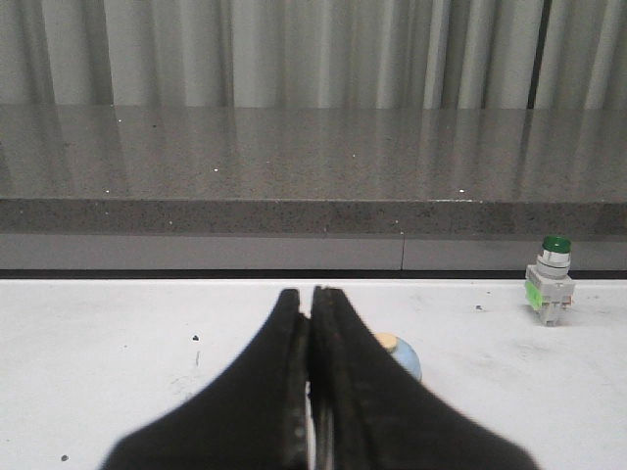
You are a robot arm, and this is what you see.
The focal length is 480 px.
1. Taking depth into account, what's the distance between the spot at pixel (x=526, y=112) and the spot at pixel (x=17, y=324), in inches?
around 39.8 inches
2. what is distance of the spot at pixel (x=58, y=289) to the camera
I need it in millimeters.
around 522 millimeters
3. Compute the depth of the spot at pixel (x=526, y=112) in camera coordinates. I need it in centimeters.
around 105.7 centimeters
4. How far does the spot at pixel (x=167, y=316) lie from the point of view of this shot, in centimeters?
around 47.3 centimeters
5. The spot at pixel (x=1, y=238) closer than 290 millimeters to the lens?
nope
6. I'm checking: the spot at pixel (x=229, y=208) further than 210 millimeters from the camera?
yep
